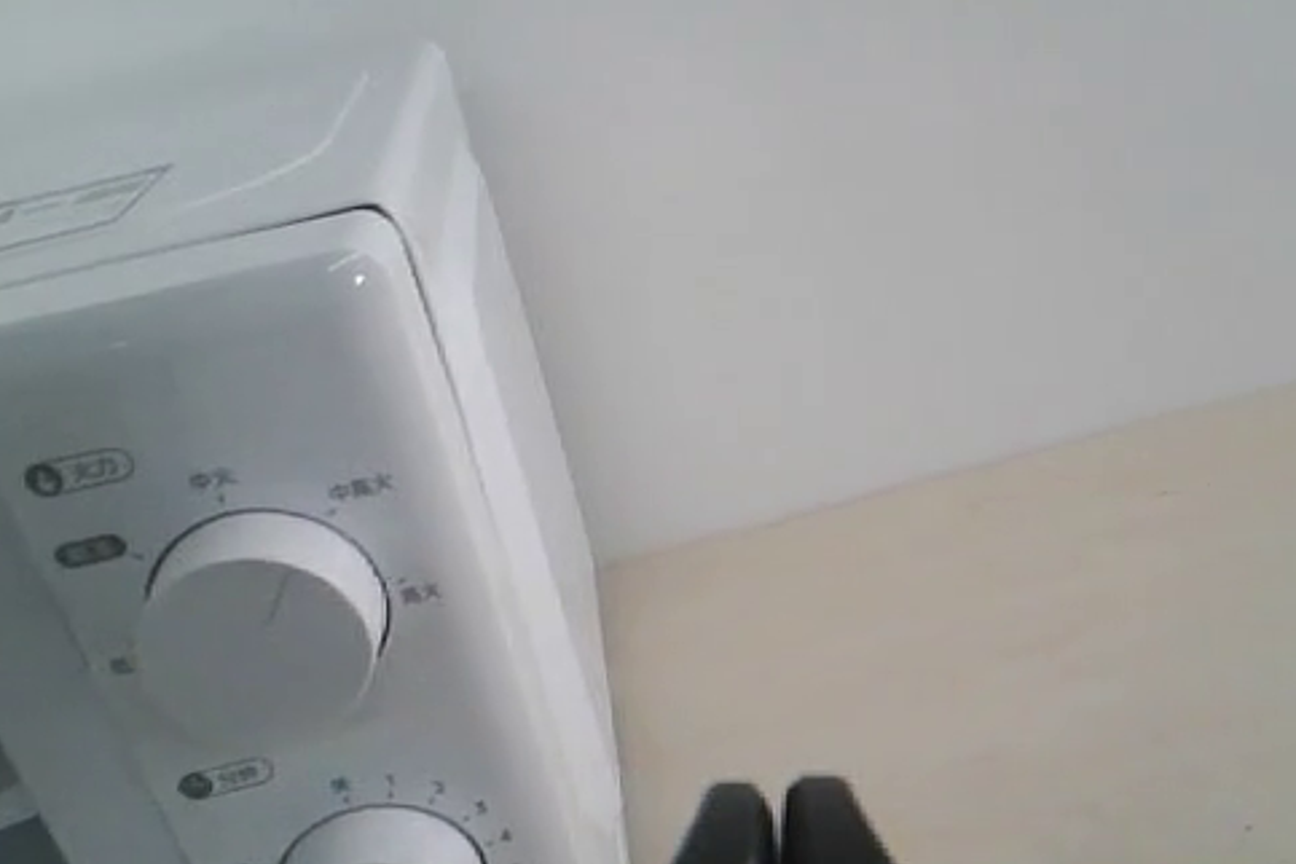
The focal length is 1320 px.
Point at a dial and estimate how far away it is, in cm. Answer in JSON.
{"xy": [264, 615], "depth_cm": 25.0}
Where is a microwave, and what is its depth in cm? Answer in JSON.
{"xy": [277, 830], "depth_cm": 29.1}
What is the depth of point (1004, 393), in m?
0.657
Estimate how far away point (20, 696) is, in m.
0.298
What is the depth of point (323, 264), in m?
0.243
